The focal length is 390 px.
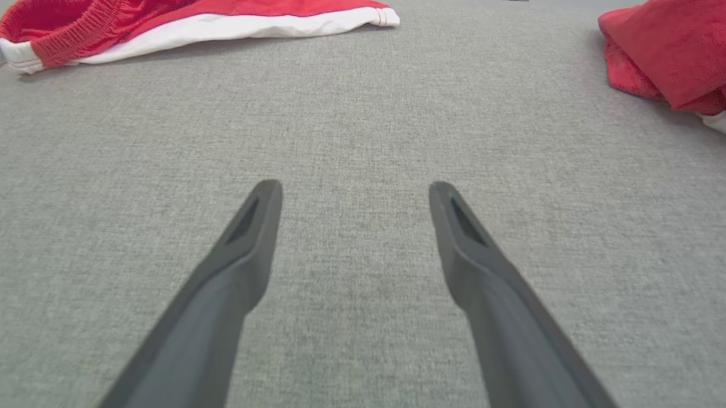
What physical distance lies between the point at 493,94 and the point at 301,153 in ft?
0.411

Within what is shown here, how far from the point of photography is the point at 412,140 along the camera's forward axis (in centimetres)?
20.3

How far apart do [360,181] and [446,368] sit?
0.284 feet

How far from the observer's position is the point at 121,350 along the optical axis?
138mm

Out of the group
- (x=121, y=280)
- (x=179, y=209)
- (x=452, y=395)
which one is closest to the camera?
(x=452, y=395)

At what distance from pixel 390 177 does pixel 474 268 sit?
113 millimetres

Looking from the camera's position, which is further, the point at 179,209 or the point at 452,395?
the point at 179,209

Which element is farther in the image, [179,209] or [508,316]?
[179,209]

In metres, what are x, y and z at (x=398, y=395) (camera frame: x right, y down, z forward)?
(0.012, 0.062, 0.132)

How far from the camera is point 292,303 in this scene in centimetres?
14.8

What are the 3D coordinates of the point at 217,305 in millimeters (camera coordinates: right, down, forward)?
(-26, 18, 72)

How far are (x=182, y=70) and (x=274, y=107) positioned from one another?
0.079 metres

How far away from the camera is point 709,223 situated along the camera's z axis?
0.575 feet

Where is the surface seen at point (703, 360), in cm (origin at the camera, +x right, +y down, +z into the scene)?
(12.4, 5.7, 14.1)

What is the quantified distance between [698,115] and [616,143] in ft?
0.233

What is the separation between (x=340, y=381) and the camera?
0.134 metres

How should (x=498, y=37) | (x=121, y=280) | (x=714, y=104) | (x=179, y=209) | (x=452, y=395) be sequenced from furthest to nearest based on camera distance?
(x=498, y=37), (x=714, y=104), (x=179, y=209), (x=121, y=280), (x=452, y=395)

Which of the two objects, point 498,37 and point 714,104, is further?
point 498,37

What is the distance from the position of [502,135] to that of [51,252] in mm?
216

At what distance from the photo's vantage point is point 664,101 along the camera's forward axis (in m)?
0.234

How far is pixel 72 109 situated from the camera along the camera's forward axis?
0.721 ft

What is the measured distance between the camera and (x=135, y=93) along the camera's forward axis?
22.9 centimetres

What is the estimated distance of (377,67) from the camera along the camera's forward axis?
0.823 feet
